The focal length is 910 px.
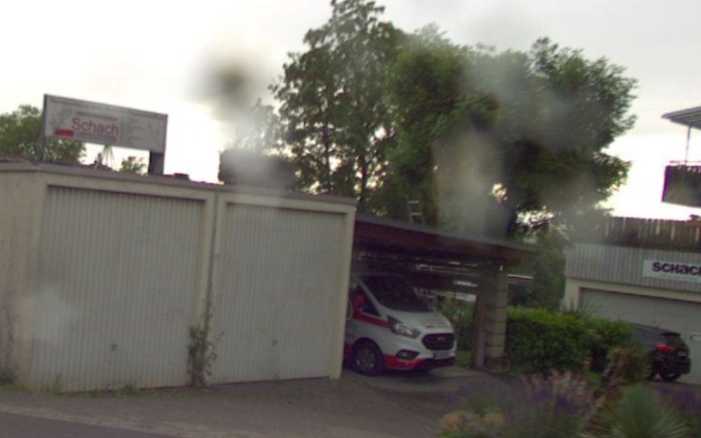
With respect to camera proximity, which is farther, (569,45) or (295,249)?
(569,45)

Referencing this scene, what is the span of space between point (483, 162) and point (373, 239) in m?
3.01

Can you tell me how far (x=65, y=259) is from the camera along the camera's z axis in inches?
440

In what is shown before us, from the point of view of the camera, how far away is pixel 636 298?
31.1 metres

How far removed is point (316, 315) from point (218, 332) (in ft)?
6.69

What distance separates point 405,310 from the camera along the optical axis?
18141 millimetres

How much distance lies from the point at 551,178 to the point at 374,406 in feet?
24.5

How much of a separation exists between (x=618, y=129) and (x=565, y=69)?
1.71 metres

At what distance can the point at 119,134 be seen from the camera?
12339 millimetres

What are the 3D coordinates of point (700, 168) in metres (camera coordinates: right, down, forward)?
(9.96, -1.39, 29.91)

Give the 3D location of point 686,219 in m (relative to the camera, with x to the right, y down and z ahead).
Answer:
(9.69, 0.05, 30.11)

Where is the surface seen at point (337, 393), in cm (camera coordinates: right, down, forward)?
(-23, 263, 1434)

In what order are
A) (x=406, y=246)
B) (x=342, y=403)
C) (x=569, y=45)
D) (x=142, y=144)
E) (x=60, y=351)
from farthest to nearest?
1. (x=569, y=45)
2. (x=406, y=246)
3. (x=342, y=403)
4. (x=142, y=144)
5. (x=60, y=351)

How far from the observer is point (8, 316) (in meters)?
11.0

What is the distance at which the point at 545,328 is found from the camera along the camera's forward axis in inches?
827

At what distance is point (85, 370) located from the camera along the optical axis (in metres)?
11.5

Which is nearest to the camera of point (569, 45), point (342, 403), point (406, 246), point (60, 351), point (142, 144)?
point (60, 351)

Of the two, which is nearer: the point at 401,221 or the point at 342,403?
the point at 342,403

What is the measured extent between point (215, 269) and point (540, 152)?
9.33 meters

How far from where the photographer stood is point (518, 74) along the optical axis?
791 inches

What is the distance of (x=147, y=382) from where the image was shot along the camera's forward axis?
12.3 metres

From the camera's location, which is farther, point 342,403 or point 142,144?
point 342,403

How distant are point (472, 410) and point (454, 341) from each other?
2591 millimetres
